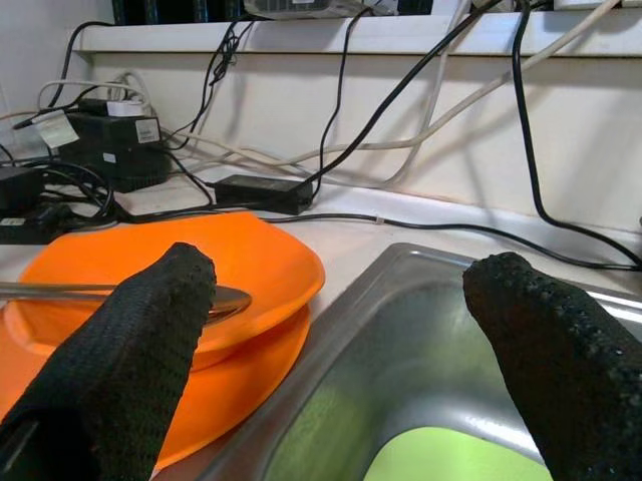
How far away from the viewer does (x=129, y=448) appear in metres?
0.061

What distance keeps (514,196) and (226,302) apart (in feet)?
1.117

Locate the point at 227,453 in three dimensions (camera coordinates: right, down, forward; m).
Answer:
(-0.049, 0.113, 0.208)

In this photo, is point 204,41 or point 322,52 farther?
point 204,41

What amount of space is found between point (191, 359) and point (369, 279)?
0.307 m

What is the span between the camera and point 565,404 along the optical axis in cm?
6.9

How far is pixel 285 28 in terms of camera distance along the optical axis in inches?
19.48

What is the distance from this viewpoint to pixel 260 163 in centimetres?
59.2

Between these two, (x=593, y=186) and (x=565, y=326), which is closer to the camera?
(x=565, y=326)

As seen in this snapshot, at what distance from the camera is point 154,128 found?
63.4 centimetres

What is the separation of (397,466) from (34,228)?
0.445 meters

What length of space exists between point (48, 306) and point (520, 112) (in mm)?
379

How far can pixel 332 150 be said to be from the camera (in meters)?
0.498

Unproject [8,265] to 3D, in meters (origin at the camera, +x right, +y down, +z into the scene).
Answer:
(-0.317, 0.028, 0.403)

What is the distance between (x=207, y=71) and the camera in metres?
0.578

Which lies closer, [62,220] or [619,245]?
[619,245]

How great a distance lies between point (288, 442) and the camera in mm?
234
